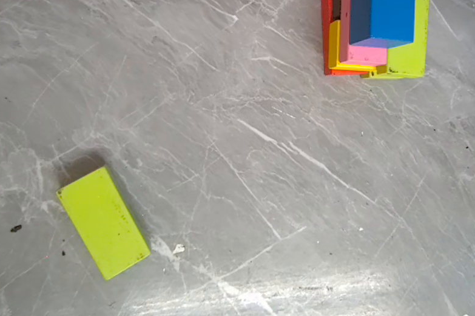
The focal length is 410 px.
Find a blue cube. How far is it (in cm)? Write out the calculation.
Pixel: (382, 6)
Edge pixels: (350, 14), (414, 17)
Size in the image = √((414 - 350)² + (17 - 14)²) = 64 px
Physical size ≈ 3.8 cm
Depth = focal length · physical size / size in the image = 410 · 3.8 / 64 = 24.3 cm
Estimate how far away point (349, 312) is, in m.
0.318
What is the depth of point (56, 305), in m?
0.257
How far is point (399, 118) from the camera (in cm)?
32.7
